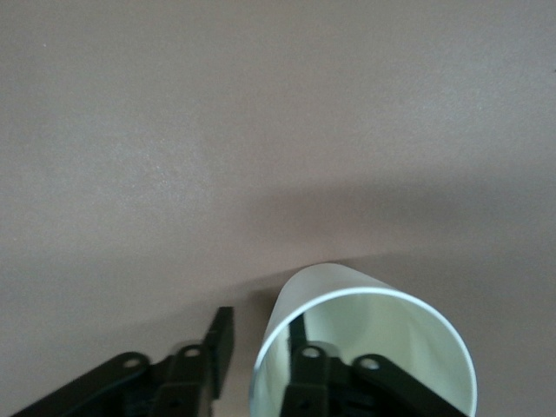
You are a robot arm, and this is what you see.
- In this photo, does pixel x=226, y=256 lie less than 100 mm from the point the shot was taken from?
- No.
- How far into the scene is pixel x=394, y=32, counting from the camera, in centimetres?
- 18.5 cm.
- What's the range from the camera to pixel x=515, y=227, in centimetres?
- 19.4 cm.
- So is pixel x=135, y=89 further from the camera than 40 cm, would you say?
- No.
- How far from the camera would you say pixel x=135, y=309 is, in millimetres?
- 194 mm.
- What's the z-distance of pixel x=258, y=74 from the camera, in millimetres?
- 185 mm.
